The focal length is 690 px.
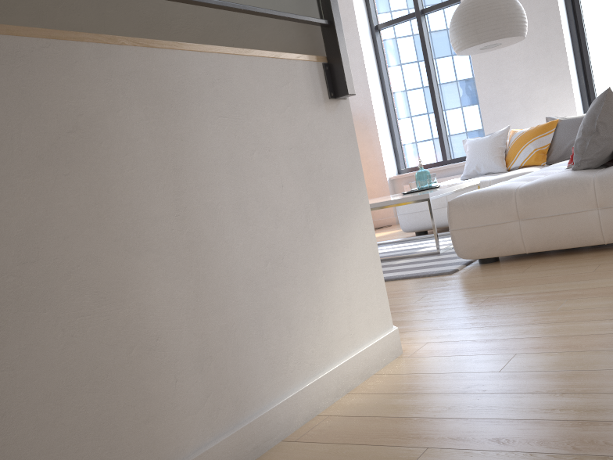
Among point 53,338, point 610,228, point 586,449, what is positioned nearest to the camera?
point 53,338

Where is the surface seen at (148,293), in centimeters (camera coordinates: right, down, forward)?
(-35, 14, 152)

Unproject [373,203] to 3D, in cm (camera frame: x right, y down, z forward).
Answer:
(49, -19, 513)

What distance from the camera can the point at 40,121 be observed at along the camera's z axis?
1347mm

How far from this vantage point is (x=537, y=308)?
2734 mm

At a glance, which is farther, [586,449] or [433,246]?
[433,246]

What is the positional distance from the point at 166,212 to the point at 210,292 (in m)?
0.23

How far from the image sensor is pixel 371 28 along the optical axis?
885cm

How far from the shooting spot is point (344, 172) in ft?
7.60

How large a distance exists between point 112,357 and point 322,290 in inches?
32.7

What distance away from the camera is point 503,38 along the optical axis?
535cm

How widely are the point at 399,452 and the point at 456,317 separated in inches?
53.0

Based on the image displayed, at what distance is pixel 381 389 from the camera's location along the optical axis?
209 centimetres

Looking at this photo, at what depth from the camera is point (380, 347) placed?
7.64 feet

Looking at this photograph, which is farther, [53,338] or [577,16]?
[577,16]

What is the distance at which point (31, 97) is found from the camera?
52.7 inches

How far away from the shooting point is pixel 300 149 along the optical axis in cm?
211

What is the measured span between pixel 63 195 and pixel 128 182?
178 mm

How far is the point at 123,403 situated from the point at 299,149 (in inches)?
38.8

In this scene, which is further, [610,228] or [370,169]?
[370,169]

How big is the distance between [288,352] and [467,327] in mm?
989

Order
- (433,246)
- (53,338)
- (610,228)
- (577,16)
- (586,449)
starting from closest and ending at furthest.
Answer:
(53,338)
(586,449)
(610,228)
(433,246)
(577,16)

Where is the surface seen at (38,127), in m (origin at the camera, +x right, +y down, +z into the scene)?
(-0.52, -0.20, 1.34)
